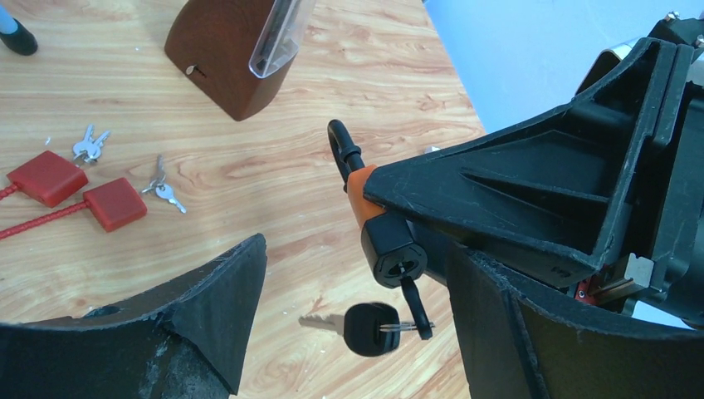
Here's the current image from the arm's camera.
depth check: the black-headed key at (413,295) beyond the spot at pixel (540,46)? No
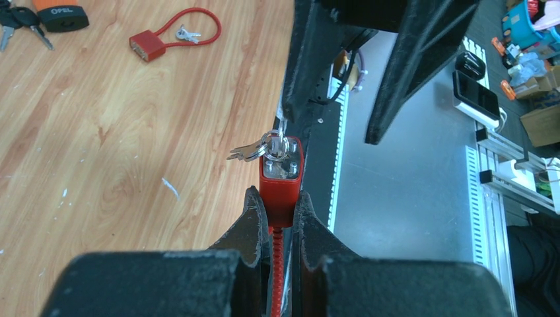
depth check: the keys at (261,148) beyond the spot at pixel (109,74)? No
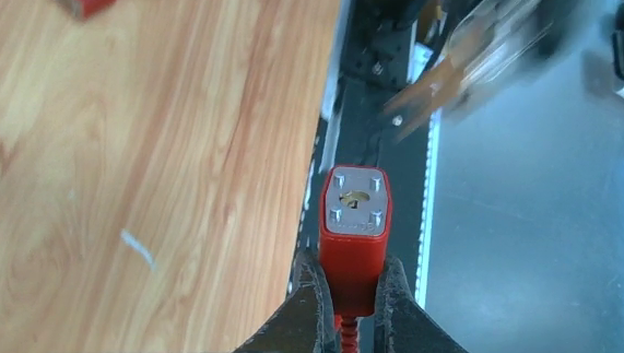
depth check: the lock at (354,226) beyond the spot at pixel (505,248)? No
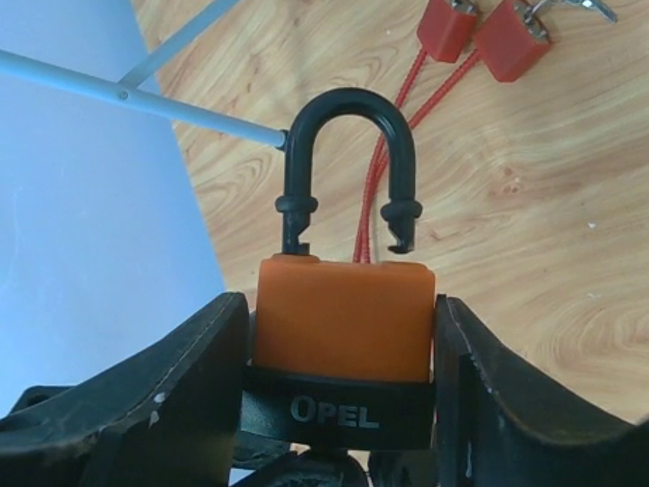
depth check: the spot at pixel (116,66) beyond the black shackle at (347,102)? Yes
